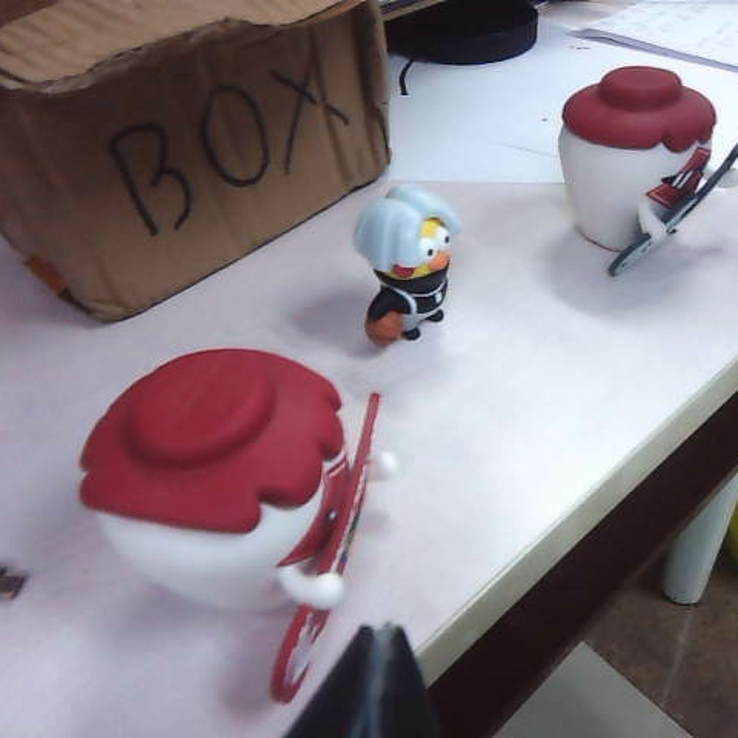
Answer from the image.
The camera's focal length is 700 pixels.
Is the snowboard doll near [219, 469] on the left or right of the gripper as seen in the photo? Left
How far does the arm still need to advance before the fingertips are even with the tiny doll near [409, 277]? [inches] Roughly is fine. Roughly 7 inches
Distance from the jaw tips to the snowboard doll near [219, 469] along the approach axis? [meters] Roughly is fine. Roughly 0.07 meters
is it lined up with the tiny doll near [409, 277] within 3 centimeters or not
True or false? True
